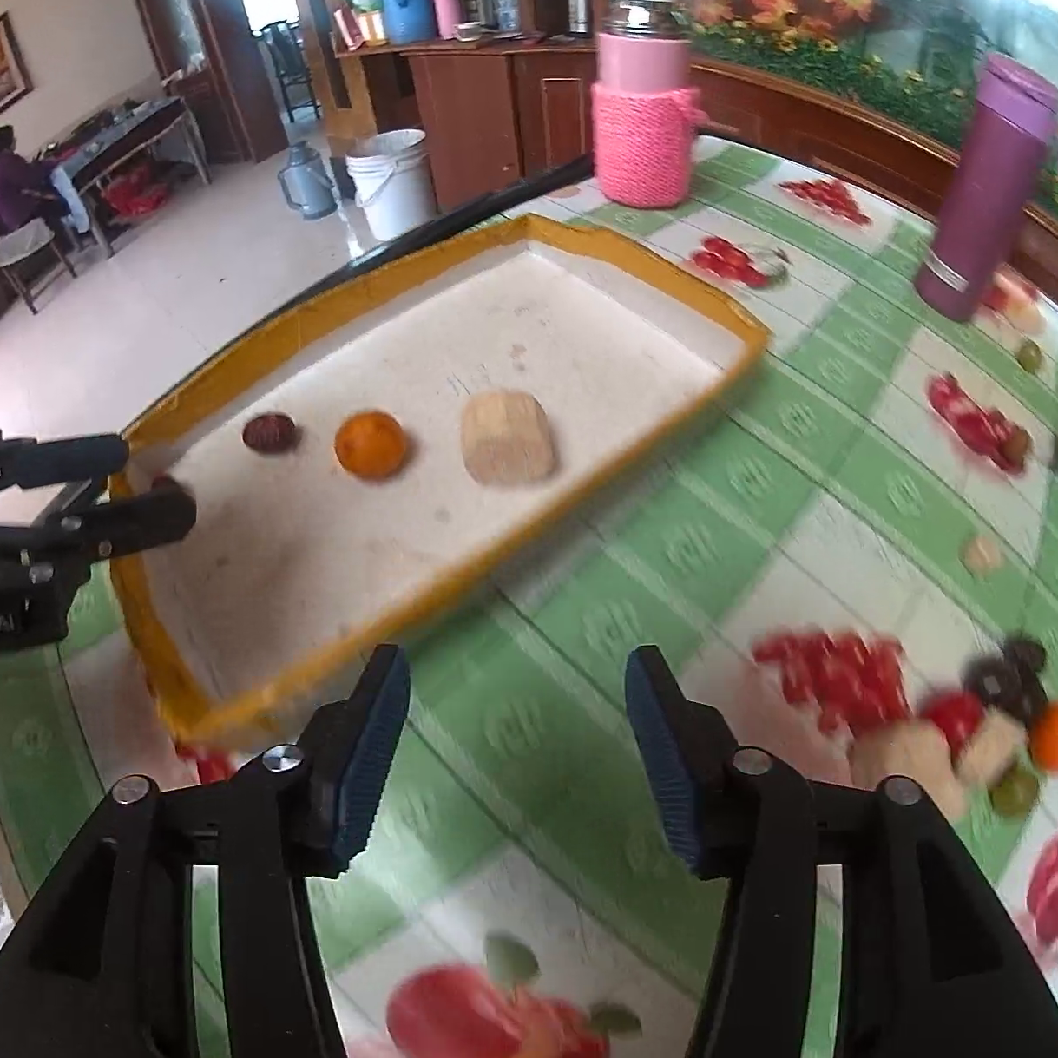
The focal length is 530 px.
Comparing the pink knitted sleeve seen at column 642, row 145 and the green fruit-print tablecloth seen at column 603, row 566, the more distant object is the pink knitted sleeve.
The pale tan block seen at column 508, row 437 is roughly thirty-nine millimetres across.
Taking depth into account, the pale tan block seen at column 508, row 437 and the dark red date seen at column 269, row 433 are one hundred twenty-six millimetres apart.
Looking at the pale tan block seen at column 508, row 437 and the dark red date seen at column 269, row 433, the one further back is the dark red date.
